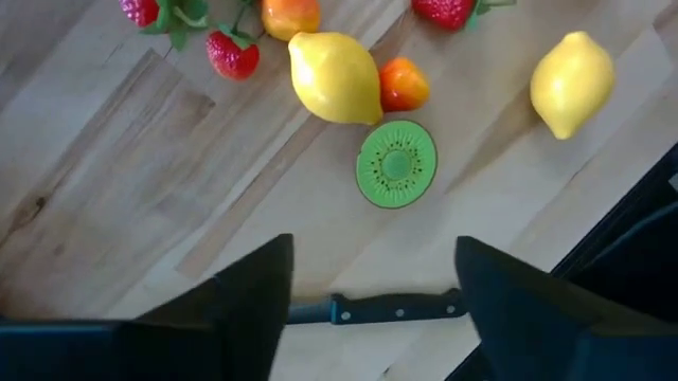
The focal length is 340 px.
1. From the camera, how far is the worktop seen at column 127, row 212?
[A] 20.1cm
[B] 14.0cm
A
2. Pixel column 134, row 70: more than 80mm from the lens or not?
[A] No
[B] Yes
B
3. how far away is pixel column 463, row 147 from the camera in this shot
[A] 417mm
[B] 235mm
B
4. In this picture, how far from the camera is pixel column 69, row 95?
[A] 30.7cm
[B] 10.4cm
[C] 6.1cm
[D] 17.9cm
D
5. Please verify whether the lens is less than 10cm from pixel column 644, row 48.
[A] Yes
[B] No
B
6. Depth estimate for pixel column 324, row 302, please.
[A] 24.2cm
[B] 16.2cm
A
